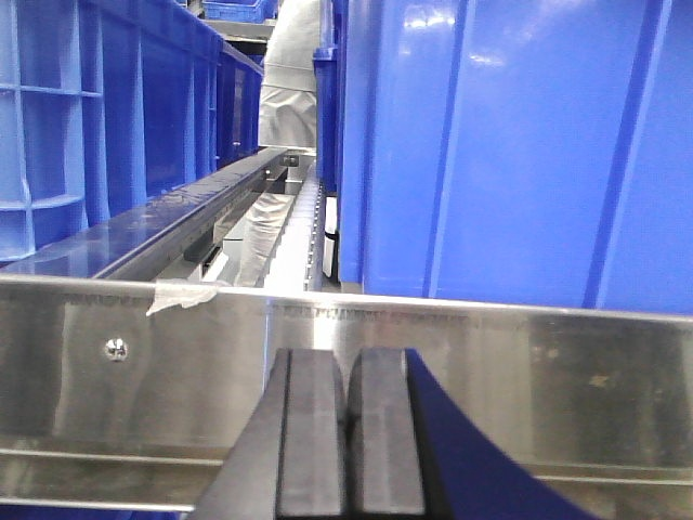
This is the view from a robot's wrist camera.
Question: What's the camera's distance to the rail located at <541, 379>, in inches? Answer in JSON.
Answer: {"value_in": 8.6}

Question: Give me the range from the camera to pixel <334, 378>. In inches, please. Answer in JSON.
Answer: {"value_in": 3.9}

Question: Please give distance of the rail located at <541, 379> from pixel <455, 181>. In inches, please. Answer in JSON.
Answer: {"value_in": 3.5}

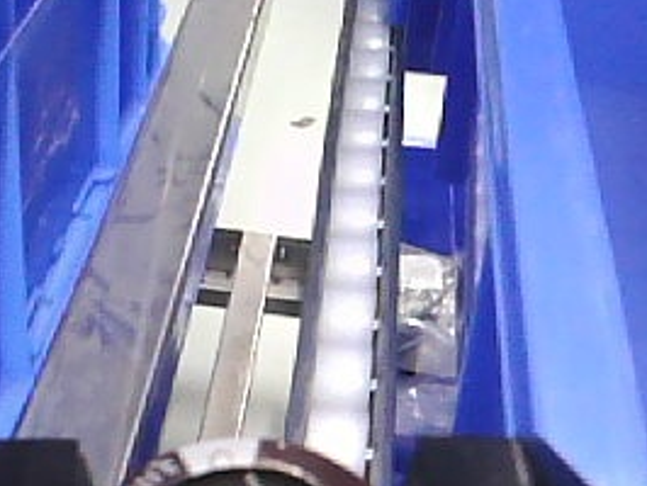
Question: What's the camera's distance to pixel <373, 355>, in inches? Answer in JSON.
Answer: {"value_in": 18.2}

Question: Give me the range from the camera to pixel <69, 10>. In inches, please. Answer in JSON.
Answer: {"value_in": 16.1}

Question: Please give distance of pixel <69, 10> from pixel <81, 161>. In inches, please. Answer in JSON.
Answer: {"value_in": 3.5}

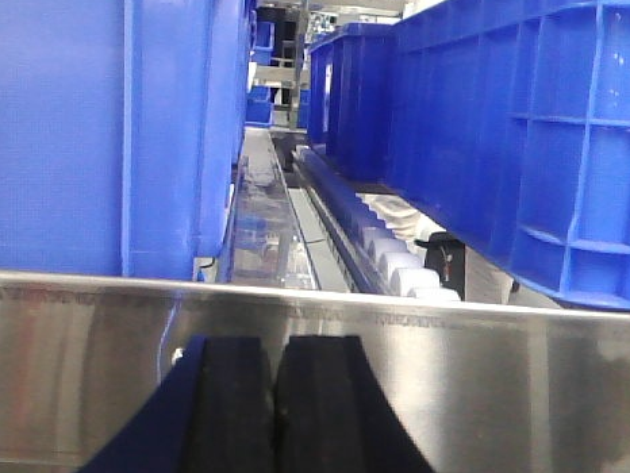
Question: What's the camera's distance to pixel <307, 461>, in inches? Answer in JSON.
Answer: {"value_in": 3.2}

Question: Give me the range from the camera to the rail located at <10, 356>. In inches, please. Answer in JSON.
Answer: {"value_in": 8.9}

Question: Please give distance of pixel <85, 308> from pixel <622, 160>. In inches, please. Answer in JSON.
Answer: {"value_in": 9.2}

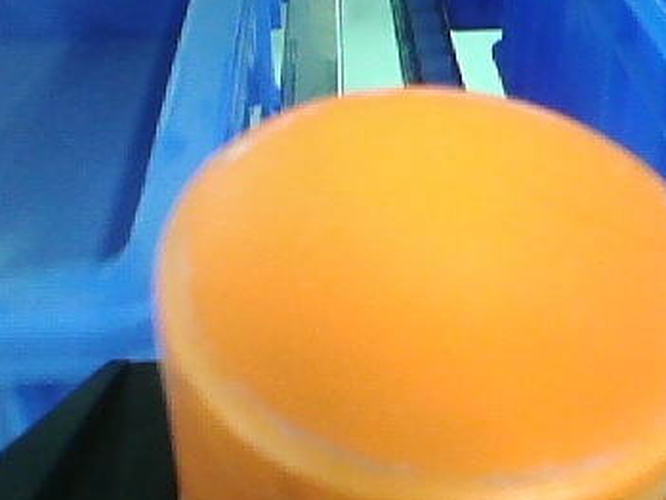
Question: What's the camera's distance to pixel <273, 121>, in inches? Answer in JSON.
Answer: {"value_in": 3.7}

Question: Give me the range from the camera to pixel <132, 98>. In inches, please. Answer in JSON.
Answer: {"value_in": 23.0}

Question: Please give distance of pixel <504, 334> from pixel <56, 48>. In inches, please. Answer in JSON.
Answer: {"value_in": 24.0}

